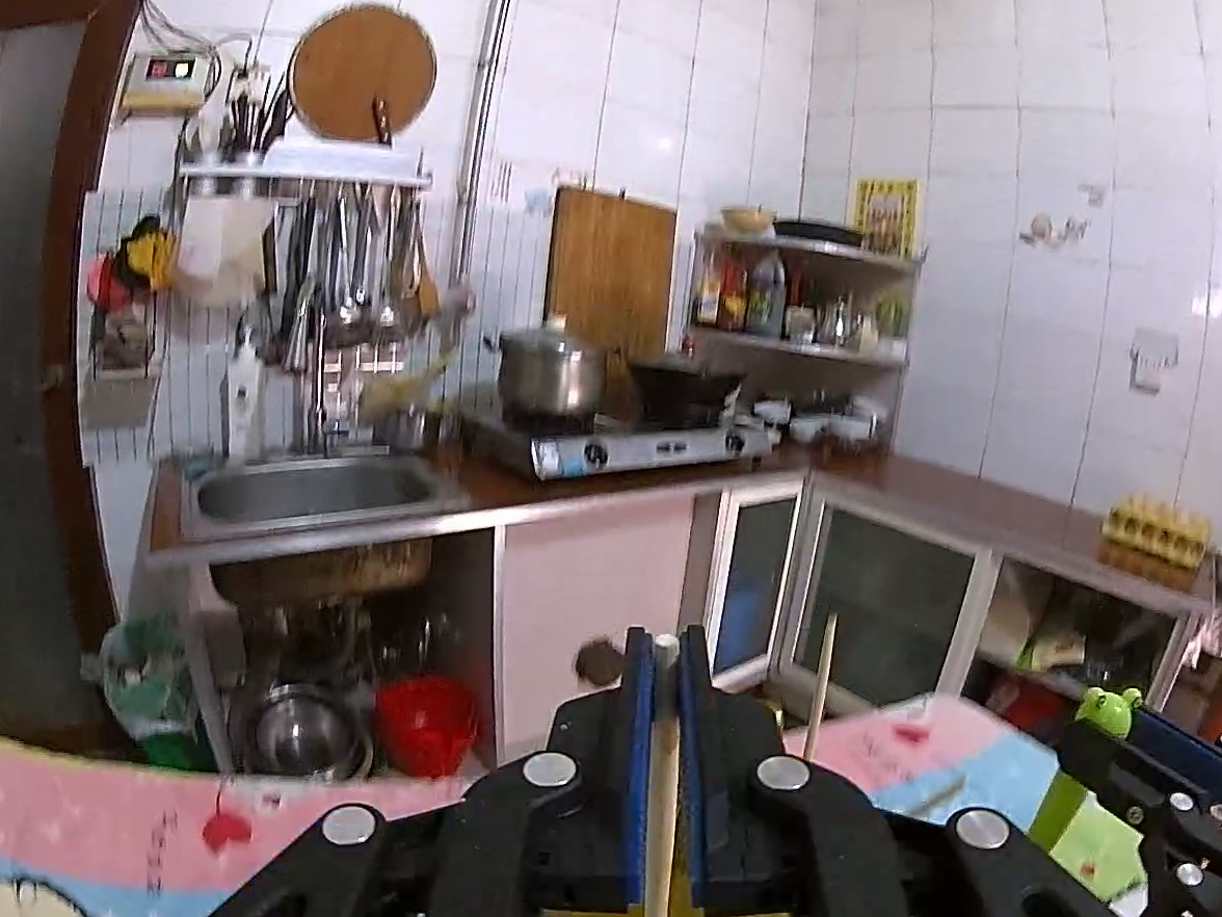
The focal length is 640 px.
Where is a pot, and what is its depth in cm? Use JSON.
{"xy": [551, 373], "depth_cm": 131.8}
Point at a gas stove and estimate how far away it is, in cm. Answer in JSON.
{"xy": [609, 444], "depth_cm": 132.1}
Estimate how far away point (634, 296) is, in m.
1.85
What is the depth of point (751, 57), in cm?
190.6
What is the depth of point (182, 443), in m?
1.14
